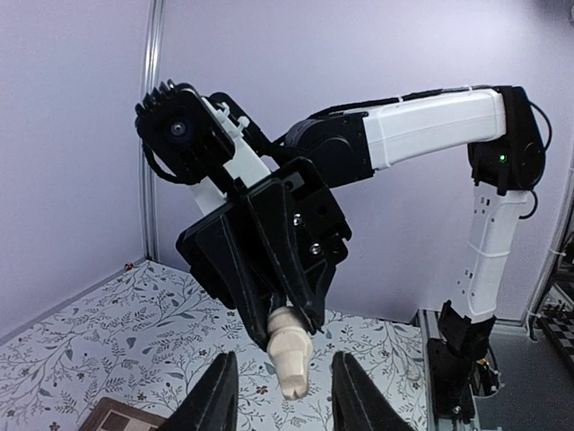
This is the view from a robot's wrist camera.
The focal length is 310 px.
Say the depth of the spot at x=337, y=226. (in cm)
roughly 19.8 cm

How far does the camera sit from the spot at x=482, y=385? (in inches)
roughly 15.5 in

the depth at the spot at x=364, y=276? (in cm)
roughly 66.1 cm

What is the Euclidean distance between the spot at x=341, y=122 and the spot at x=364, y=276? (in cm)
roughly 49.4 cm

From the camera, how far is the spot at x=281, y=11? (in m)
roughly 0.570 m

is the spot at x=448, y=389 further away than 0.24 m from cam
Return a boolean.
true

